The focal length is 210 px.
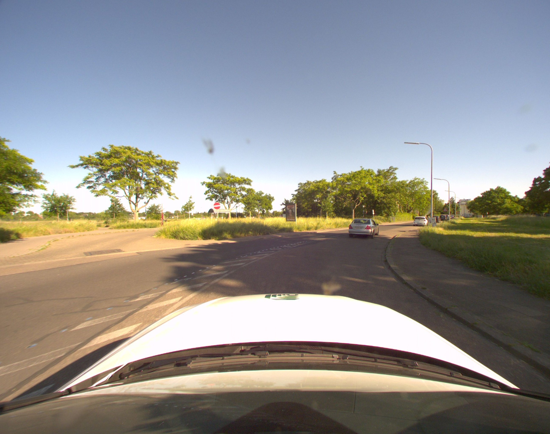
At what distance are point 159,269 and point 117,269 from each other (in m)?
1.21

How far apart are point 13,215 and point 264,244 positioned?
41.8ft

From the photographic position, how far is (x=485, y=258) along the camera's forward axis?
5566 millimetres

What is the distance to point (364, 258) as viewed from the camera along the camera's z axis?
7.86m

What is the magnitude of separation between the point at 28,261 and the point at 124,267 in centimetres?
425

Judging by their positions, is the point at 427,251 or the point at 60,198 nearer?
the point at 427,251

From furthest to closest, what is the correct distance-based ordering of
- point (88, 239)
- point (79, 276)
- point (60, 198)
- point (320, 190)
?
point (60, 198) > point (320, 190) > point (88, 239) > point (79, 276)

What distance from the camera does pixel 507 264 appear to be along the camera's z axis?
5.16 m

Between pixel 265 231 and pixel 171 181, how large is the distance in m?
23.4

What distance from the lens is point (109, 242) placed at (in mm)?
13388

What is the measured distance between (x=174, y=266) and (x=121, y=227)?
90.6 ft

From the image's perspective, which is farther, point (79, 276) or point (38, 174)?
point (38, 174)

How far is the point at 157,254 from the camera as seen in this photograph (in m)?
8.72

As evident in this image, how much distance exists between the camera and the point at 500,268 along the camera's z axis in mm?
5083

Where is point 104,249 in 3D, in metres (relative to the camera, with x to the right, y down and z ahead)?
(-8.62, 1.67, 10.19)

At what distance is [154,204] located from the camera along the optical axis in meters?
76.3

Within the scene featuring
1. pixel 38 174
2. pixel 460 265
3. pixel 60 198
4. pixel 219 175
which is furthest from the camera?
pixel 60 198

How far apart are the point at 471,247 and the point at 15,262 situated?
15113mm

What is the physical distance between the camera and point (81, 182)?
26.5 metres

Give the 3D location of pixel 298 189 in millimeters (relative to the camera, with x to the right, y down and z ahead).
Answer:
(5435, -6996, 56288)

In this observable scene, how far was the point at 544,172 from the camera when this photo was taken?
27961 millimetres

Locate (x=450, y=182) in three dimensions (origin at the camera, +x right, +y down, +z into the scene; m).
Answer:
(32.91, -6.24, 39.45)

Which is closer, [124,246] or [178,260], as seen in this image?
[178,260]
